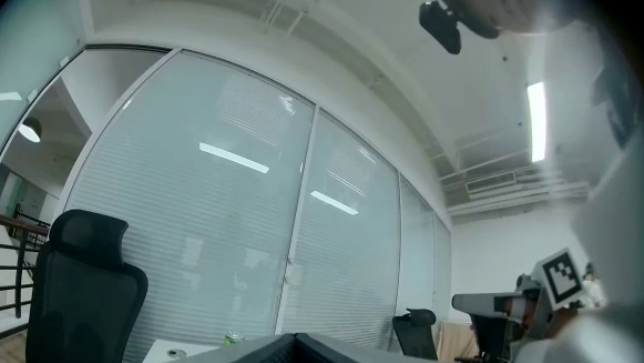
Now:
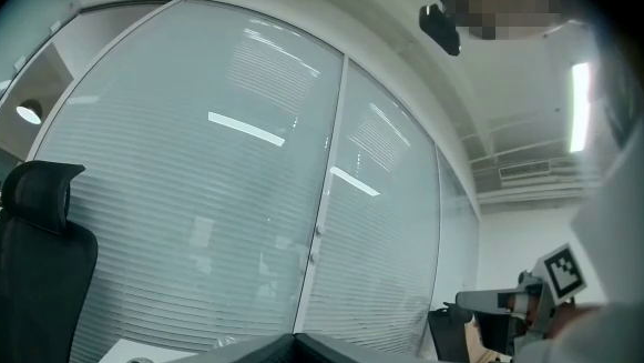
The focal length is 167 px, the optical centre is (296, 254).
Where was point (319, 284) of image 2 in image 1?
[293, 298]
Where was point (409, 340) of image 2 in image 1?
[376, 342]
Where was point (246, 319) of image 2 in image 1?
[242, 323]
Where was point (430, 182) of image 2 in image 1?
[390, 208]
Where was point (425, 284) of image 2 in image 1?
[389, 292]
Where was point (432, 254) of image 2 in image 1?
[394, 269]
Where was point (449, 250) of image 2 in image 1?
[413, 263]
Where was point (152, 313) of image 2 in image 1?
[177, 321]
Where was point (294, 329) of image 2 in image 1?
[275, 330]
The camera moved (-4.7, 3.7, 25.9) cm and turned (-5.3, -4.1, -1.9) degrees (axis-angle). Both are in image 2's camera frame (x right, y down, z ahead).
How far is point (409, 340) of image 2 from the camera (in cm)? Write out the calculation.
Same point in image 1: (376, 342)
Lens distortion: too large to triangulate
Estimated depth ≈ 91.7 cm
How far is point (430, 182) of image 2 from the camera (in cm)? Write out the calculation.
Same point in image 1: (390, 208)
Lens distortion: too large to triangulate
Estimated depth ≈ 100.6 cm
